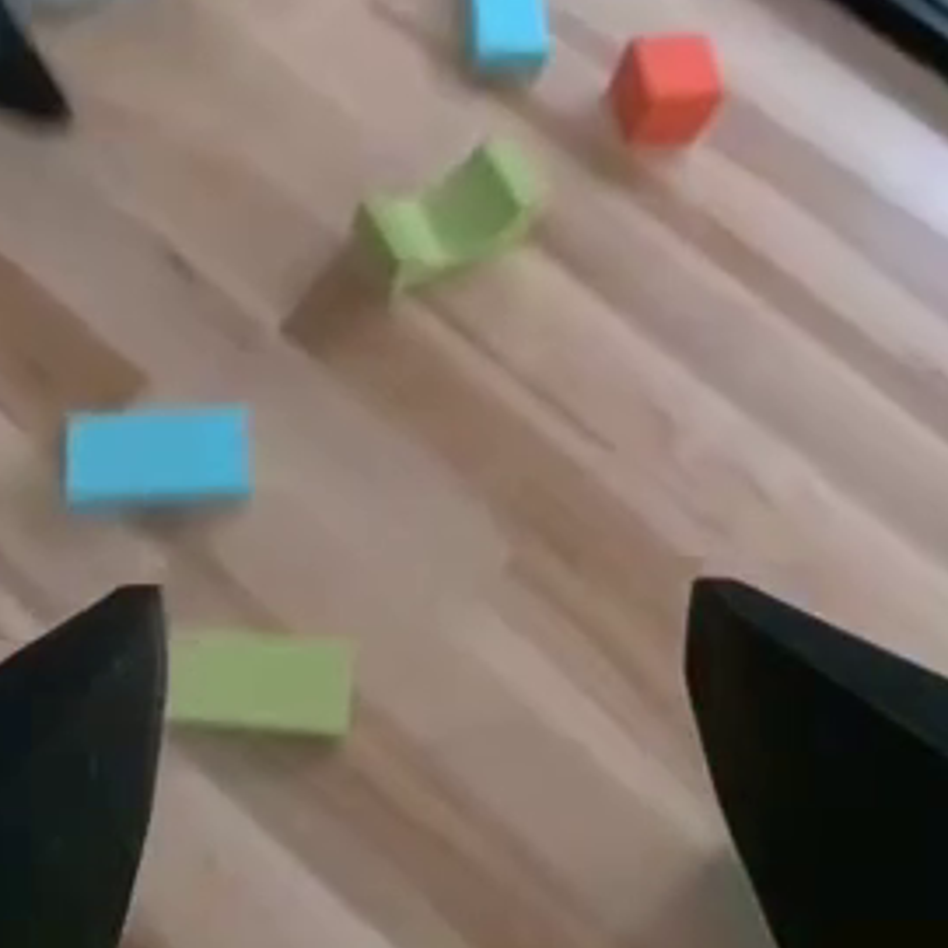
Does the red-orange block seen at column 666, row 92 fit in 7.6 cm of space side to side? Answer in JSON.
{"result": true}

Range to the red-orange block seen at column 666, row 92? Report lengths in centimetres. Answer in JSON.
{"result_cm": 43}

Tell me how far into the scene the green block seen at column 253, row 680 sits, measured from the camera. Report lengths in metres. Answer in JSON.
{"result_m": 0.36}

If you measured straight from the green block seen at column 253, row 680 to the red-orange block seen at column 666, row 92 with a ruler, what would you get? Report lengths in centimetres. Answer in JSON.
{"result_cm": 27}

